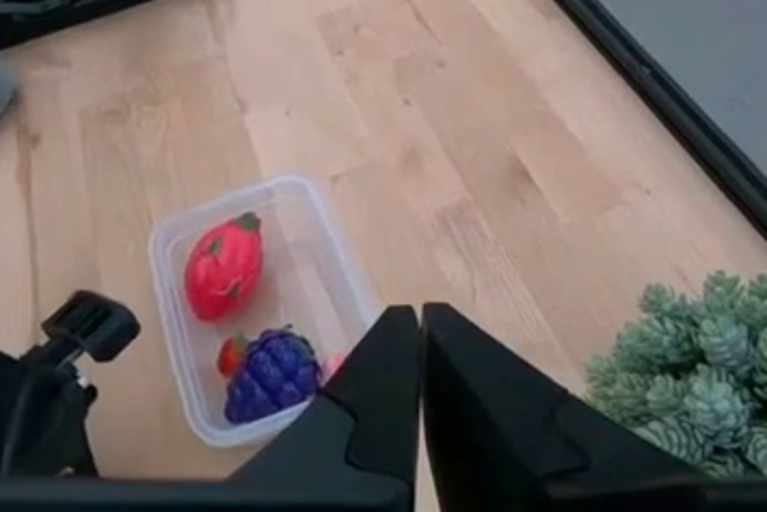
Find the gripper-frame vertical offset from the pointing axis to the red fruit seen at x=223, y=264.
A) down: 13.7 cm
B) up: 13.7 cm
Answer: A
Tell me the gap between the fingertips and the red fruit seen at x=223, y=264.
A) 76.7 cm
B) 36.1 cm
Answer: B
